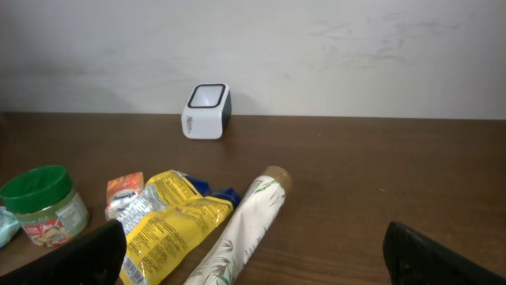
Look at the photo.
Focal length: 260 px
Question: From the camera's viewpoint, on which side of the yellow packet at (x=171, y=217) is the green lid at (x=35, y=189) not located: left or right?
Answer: right

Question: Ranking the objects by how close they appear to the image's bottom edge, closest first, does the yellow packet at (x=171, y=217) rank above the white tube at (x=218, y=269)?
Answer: no

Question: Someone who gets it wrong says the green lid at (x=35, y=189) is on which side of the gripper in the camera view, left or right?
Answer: right

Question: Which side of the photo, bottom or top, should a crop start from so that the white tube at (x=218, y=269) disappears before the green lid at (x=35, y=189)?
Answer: bottom

